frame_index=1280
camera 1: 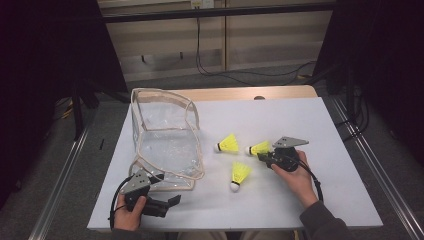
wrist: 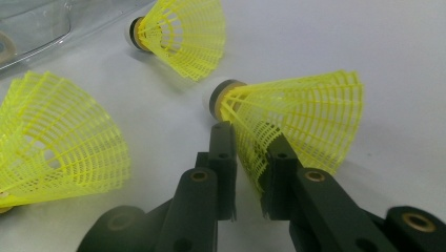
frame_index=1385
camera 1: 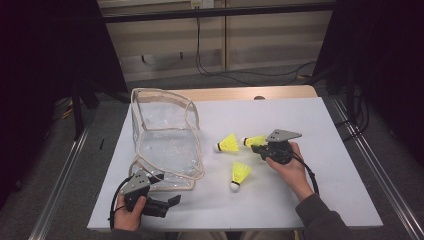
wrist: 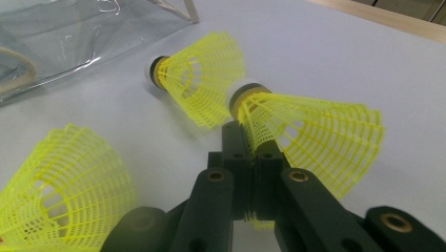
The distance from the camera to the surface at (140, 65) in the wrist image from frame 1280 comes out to 7.4 inches.
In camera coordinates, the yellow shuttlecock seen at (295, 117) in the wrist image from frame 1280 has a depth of 4.3 inches.
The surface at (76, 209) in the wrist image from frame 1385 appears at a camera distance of 5.0 inches.
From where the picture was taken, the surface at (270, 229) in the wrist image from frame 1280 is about 4.1 inches away.
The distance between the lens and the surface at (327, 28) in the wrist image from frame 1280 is 7.8 inches.
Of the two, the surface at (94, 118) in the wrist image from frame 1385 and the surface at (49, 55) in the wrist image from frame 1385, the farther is the surface at (49, 55) in the wrist image from frame 1385.
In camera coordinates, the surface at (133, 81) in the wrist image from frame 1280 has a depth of 7.0 inches.
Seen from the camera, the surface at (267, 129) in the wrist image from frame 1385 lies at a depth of 4.0 inches.
